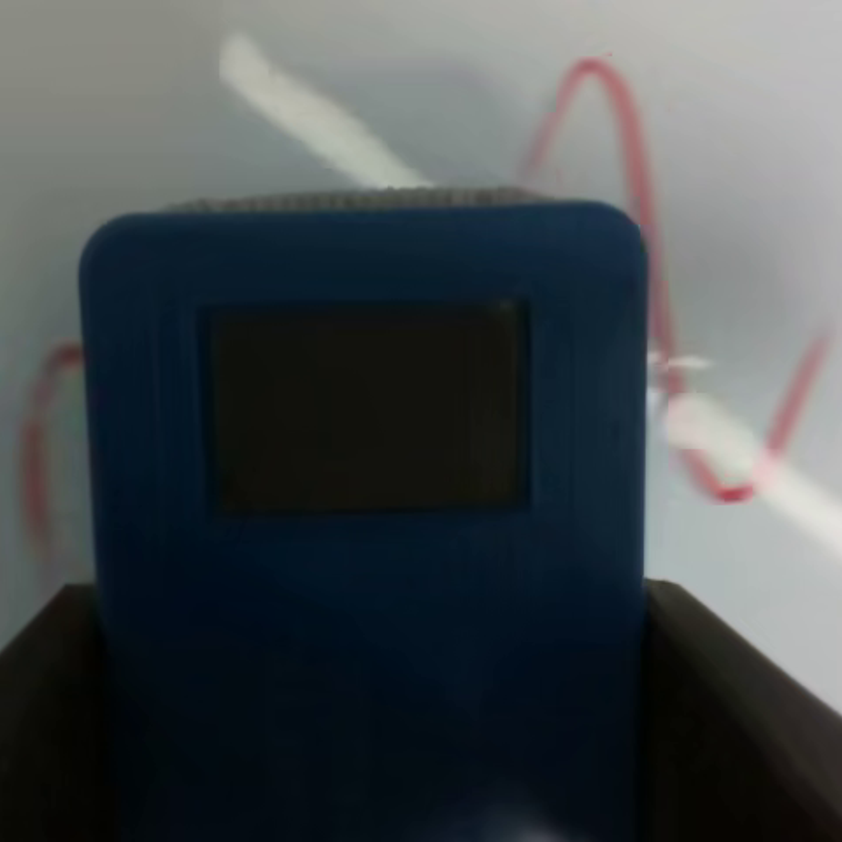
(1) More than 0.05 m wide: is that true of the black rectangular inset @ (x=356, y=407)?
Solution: No
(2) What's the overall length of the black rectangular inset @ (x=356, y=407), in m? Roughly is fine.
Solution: 0.03 m
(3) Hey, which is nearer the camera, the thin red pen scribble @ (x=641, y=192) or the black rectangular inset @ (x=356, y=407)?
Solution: The black rectangular inset
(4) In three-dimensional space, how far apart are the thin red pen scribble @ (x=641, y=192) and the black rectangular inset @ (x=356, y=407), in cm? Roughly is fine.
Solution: 6 cm
